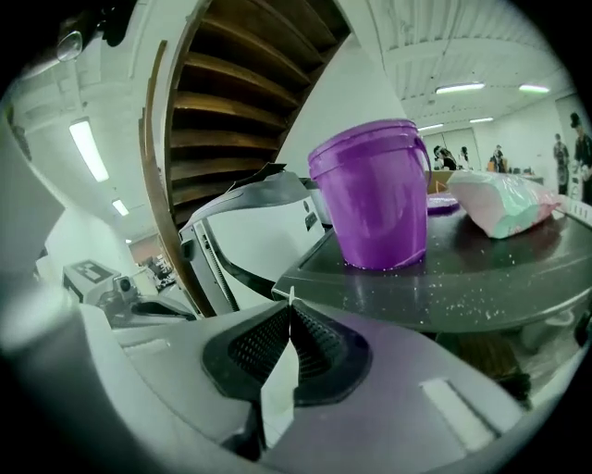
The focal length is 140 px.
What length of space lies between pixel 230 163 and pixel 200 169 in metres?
0.349

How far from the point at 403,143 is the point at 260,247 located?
0.417m

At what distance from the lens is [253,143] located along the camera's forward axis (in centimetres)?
126.8

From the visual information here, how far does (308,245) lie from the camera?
0.509m

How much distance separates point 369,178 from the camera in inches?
5.07

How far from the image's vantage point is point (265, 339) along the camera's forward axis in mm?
76

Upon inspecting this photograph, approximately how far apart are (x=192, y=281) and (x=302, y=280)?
141.2cm

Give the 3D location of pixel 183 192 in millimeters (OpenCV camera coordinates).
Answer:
(-1046, -387, 1097)

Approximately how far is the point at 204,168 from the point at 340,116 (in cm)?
140.2

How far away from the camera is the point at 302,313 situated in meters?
0.090

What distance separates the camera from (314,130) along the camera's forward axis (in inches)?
50.43

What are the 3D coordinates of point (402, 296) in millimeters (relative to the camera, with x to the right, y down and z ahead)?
(106, 62, 109)

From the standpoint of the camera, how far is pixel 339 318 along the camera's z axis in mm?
76

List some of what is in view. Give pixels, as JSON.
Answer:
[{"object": "thin white plastic scoop", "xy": [280, 380]}]

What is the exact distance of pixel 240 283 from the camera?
47.6 centimetres

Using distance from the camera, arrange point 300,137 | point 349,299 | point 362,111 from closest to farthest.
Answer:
point 349,299
point 362,111
point 300,137

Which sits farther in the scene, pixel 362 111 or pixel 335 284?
pixel 362 111

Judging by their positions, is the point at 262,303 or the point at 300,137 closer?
the point at 262,303
